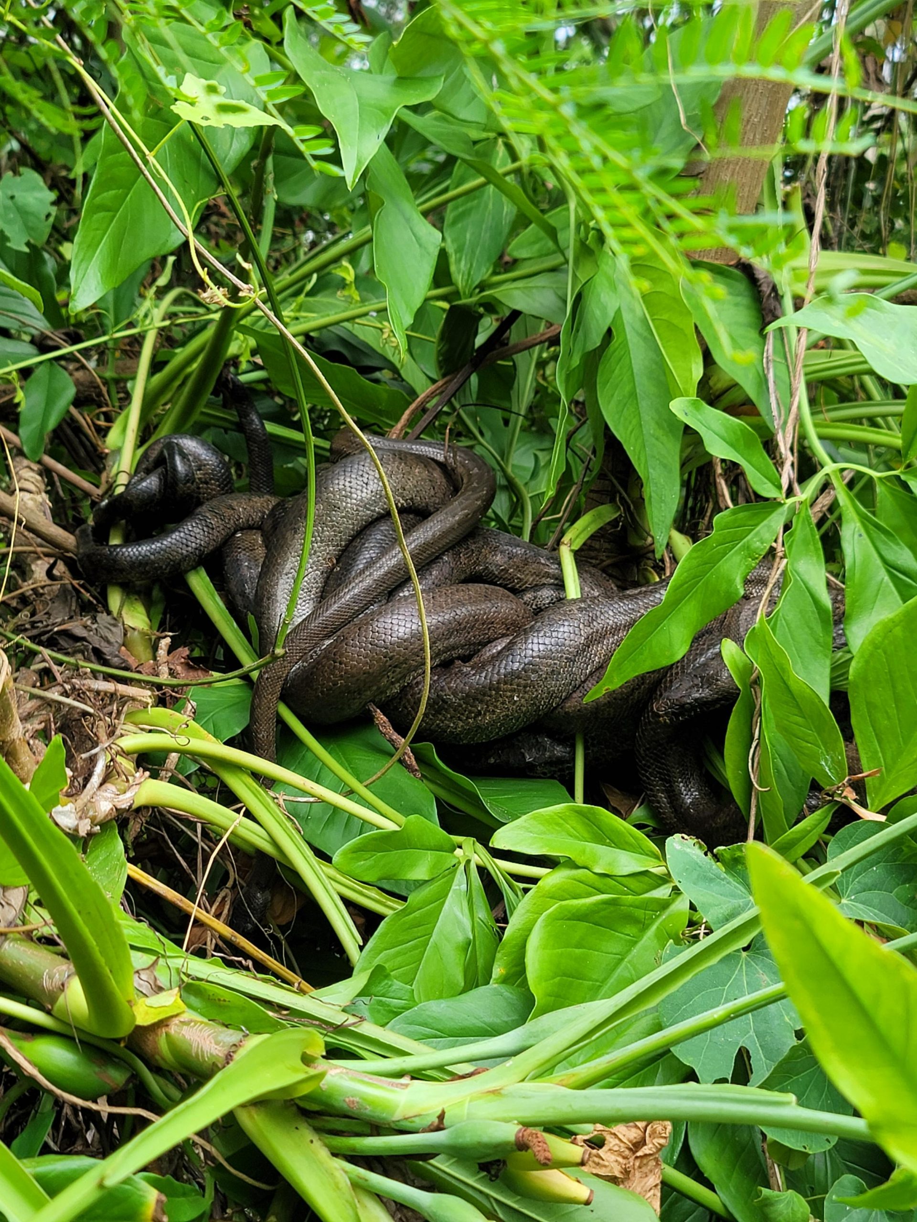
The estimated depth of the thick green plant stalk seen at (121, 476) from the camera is 91.1 centimetres.
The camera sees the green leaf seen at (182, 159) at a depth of 76.5 centimetres.
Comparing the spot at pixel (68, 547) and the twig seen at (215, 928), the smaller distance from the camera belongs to the twig seen at (215, 928).
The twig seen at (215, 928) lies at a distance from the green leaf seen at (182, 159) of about 49.1 centimetres.
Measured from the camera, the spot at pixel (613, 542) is 96.1 centimetres away.
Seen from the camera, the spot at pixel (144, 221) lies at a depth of 75.3 centimetres.
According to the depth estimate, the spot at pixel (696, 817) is 80.6 centimetres from the camera.
